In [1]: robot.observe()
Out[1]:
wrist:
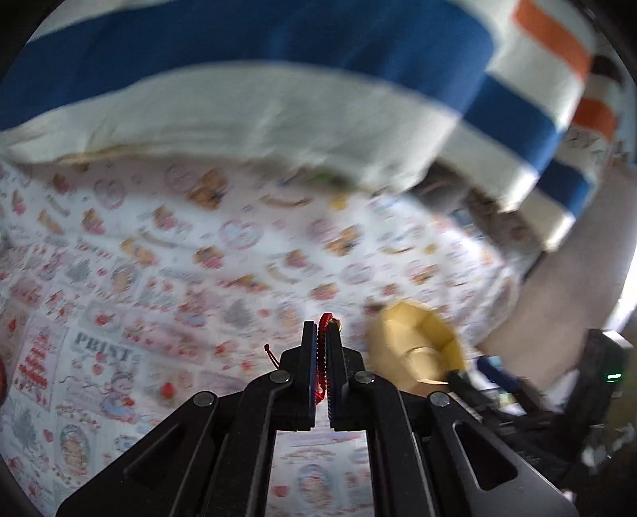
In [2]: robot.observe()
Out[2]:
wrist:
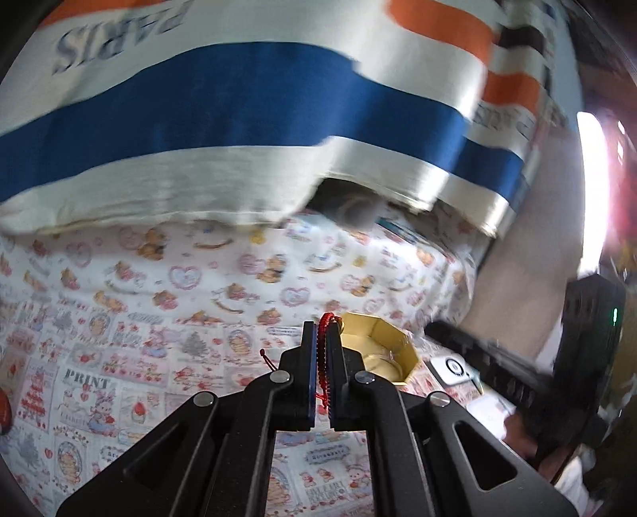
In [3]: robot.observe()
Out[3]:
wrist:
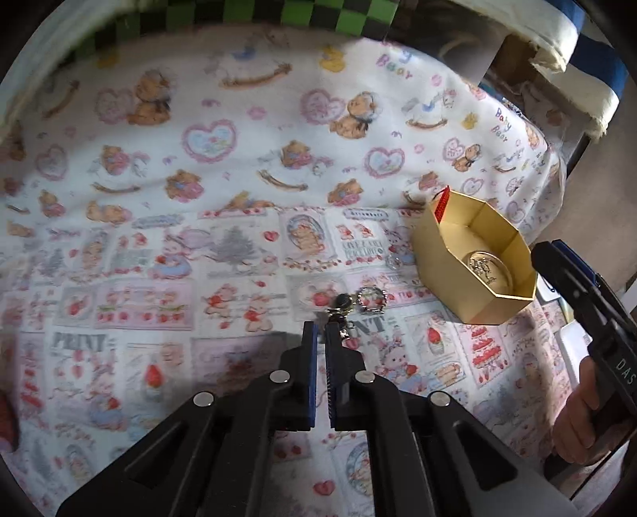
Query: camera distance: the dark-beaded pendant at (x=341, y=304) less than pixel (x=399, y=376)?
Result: No
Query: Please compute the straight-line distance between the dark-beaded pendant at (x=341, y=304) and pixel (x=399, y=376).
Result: I get 5.9 centimeters.
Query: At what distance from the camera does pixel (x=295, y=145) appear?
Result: About 15.2 centimeters from the camera.
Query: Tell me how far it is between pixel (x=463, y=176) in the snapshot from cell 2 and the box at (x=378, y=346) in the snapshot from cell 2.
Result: Close to 28.5 centimeters.
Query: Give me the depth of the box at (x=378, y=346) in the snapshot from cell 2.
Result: The depth is 33.1 centimeters.
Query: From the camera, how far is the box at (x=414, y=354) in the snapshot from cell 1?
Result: Its depth is about 27.2 centimeters.
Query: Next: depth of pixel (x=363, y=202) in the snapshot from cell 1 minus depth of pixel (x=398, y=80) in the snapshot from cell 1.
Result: It's 13.2 centimeters deeper.
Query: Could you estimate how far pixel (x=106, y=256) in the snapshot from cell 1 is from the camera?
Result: 18.1 centimeters.
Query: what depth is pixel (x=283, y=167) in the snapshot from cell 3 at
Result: Pixel (x=283, y=167) in the snapshot from cell 3 sits about 16.5 centimeters away.
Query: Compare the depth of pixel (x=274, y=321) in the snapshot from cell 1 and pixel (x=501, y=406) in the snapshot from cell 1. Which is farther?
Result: The farther one is pixel (x=274, y=321) in the snapshot from cell 1.
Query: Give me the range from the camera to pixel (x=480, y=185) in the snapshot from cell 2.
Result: It's about 27.5 centimeters away.
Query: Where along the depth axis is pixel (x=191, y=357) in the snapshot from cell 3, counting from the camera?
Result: Looks like 11.3 centimeters.
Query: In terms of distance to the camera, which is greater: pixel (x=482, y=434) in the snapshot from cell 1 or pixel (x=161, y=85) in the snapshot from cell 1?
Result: I'd go with pixel (x=161, y=85) in the snapshot from cell 1.
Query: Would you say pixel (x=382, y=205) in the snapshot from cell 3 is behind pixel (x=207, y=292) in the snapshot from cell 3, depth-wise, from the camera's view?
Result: Yes
